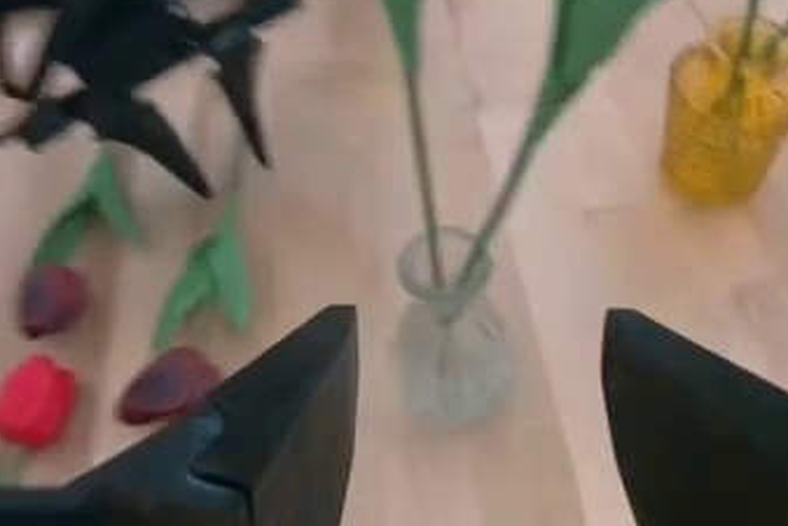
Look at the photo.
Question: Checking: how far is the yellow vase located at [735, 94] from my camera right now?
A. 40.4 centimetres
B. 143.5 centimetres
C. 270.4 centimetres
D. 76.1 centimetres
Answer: A

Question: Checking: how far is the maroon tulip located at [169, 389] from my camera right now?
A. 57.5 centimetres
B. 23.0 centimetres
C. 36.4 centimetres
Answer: C

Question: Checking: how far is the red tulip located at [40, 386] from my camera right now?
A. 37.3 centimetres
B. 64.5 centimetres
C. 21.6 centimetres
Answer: A

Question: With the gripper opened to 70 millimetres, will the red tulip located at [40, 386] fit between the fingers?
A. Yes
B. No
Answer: A

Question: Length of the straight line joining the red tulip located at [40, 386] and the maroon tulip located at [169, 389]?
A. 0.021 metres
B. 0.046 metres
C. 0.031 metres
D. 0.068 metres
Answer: D

